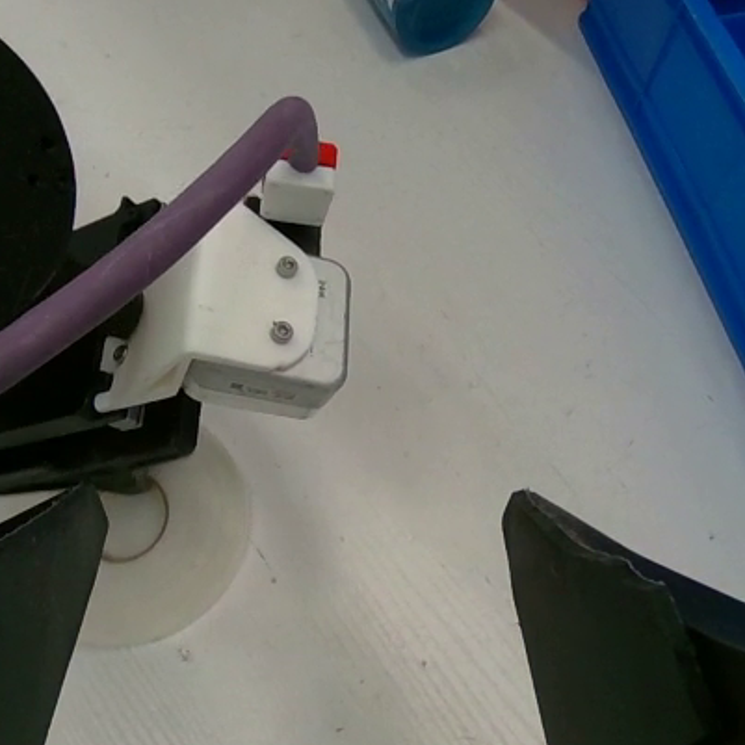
Operator: In the camera's view, shifting the gripper which way, left or right, would narrow the sideways gap to the blue jar at (430, 8)?
1: right
2: left
Robot: 1
Operator: In a sideways sweep starting at the far left edge of the camera view, does the gripper line up with the blue jar at (430, 8) after or before its current spot?
1: after
2: before
Robot: 1
